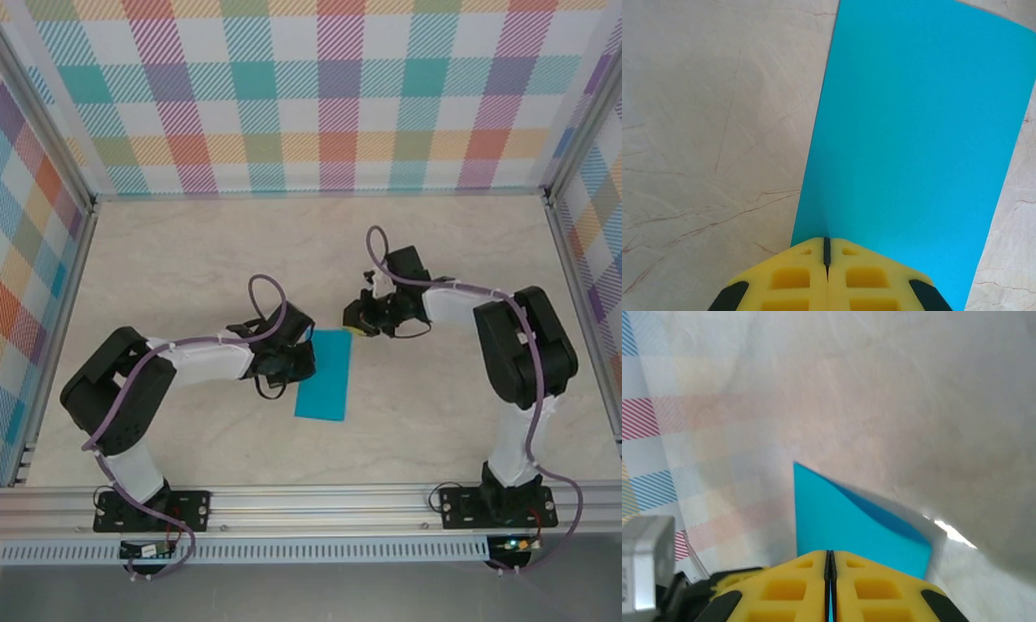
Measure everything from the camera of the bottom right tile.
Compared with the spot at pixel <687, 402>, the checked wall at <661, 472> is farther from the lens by 11.4 inches.
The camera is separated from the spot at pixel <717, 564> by 17.2 inches.
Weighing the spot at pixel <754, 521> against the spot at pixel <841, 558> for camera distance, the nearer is the spot at pixel <841, 558>.
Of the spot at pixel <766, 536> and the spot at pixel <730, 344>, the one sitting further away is the spot at pixel <766, 536>.
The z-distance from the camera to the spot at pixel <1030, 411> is 2.6 inches.
